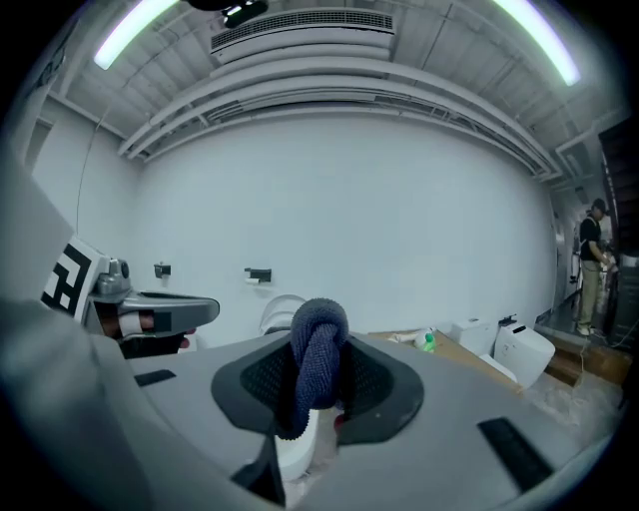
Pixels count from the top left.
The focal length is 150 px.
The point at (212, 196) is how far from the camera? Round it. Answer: It's roughly 1.09 m from the lens.
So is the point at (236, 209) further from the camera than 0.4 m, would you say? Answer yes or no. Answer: Yes
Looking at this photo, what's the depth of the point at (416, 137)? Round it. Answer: 1.00 m or so.
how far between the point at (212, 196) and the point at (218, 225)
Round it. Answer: Just about 0.29 m.
